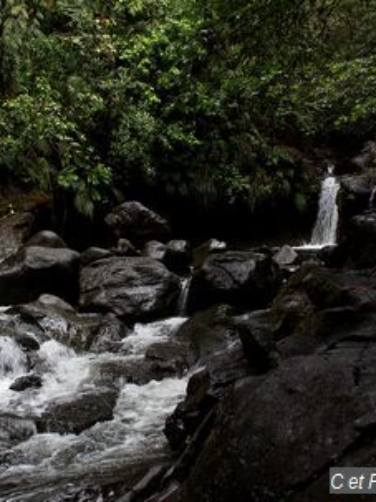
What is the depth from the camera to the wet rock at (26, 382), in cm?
624.6
